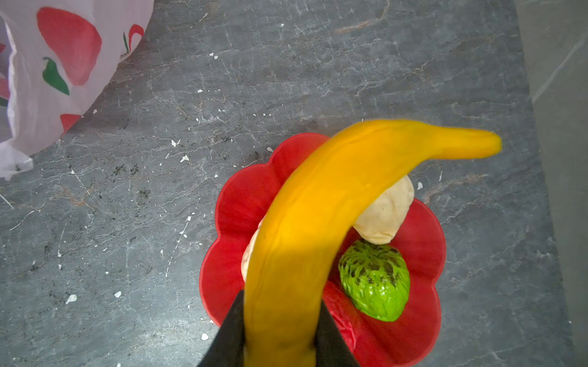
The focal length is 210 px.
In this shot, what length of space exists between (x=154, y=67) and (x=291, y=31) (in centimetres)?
20.0

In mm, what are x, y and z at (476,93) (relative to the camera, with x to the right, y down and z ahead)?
(289, -125, 304)

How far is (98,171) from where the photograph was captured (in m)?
0.26

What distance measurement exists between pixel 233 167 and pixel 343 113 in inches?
6.64

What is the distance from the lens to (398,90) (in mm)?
299

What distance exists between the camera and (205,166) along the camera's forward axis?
0.27 metres

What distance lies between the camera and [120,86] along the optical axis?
280 mm

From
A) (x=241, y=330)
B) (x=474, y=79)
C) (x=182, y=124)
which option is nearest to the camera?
(x=241, y=330)

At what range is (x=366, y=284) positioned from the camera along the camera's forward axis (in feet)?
0.64

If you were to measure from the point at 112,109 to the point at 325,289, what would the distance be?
340 mm

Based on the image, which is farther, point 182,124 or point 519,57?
point 519,57

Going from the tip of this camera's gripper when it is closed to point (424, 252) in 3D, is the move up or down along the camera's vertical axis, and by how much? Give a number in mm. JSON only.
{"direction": "down", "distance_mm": 22}

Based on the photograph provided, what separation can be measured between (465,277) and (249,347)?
12.78 inches

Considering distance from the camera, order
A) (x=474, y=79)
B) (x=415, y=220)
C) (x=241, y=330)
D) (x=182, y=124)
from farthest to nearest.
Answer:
(x=474, y=79)
(x=182, y=124)
(x=415, y=220)
(x=241, y=330)

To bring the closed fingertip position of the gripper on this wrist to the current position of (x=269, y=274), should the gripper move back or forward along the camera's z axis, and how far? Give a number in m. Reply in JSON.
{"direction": "back", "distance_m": 0.028}

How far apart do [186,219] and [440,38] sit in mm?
443

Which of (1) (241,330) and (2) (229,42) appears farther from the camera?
(2) (229,42)

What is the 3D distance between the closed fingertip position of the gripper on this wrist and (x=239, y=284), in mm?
152

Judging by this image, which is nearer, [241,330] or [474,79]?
[241,330]

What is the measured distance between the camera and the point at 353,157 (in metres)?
0.07

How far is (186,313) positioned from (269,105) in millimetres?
269

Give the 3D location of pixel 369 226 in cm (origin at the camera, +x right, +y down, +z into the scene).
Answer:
(8.5, 3.9, 19.8)

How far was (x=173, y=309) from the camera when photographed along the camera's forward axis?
24.5 cm

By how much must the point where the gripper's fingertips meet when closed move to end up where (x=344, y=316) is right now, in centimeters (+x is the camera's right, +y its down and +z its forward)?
(6.1, 6.8, 10.1)

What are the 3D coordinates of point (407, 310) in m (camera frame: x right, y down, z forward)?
(0.137, 0.129, 0.222)

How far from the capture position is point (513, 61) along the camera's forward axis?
1.032 ft

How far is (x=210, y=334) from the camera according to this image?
0.800 feet
